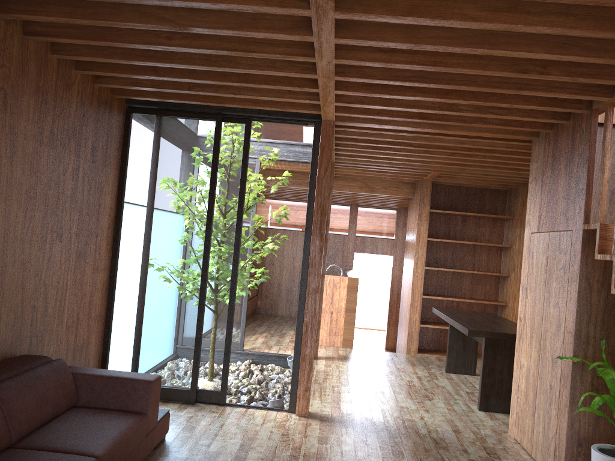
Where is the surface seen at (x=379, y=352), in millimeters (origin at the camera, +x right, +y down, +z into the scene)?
(823, 1547, 6950)

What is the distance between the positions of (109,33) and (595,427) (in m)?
3.55

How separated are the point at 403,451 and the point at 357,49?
8.42 ft

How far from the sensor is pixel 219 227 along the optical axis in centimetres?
423

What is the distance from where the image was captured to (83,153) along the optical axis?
359 cm

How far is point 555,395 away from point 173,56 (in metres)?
3.13

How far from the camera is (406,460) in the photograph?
134 inches

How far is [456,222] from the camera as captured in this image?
24.2 feet

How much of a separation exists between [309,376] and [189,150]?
78.4 inches

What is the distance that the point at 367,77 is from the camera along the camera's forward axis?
3.04 m

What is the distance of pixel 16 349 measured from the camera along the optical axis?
119 inches

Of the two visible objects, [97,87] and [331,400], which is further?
[331,400]

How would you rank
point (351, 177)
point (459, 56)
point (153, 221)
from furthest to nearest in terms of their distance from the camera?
point (351, 177) > point (153, 221) > point (459, 56)

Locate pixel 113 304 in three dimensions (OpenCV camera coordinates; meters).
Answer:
(-1.60, 0.56, 4.19)

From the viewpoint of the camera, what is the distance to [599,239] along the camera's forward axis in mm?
2999

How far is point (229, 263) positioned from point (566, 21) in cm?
289

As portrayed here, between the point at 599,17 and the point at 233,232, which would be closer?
the point at 599,17

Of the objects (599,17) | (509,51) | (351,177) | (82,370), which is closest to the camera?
(599,17)

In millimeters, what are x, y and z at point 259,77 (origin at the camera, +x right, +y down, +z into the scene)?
(-359, -983, 3344)

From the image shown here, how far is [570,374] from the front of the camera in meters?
3.19

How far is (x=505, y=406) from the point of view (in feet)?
15.3

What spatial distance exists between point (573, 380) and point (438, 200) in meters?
4.40

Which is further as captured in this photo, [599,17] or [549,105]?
[549,105]
